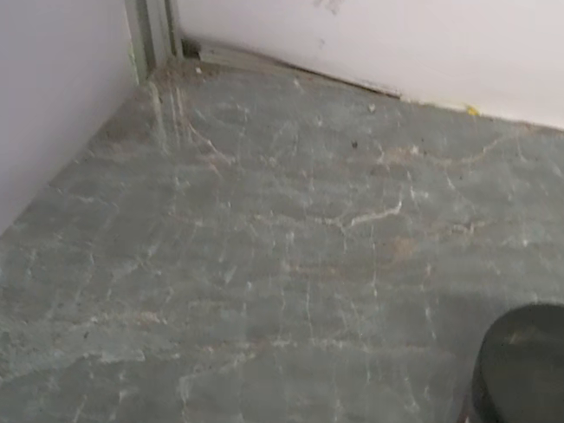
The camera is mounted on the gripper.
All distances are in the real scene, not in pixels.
distance from the spot at column 497, row 8 to the spot at column 462, row 16 is roughly 3 centimetres
Ranking the spot at column 40, row 203 and the spot at column 215, row 32 by depth, the farther comes out as the spot at column 215, row 32.
Relative to the camera, the spot at column 88, row 144 sits at a depth of 41 centimetres.
The camera sees the spot at column 497, row 8 at a depth of 42 centimetres.
